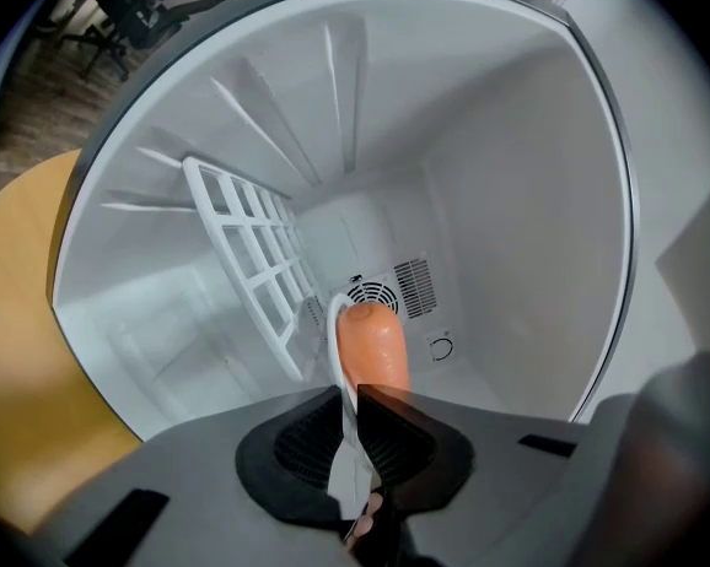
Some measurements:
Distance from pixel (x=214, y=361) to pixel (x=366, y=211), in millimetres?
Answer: 318 mm
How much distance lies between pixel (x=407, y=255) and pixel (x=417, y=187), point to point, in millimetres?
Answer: 94 mm
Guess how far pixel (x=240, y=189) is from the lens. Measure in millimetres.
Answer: 112 mm
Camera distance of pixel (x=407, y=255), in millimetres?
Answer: 253 mm
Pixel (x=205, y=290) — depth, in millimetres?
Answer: 242 mm
